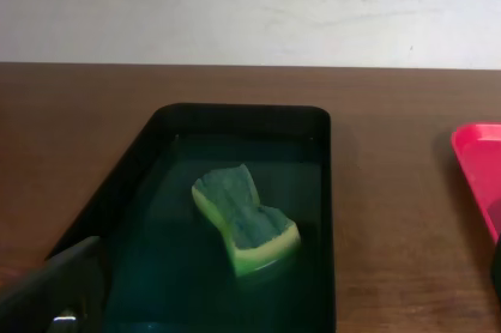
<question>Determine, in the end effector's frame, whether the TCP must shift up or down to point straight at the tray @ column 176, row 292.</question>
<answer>down</answer>
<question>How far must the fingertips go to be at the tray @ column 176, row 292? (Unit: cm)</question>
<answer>22.2</answer>
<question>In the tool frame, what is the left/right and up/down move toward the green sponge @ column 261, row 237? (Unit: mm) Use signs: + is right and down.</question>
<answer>(-33, 142)</answer>
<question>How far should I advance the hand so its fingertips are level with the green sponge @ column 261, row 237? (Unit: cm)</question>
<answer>15.7</answer>
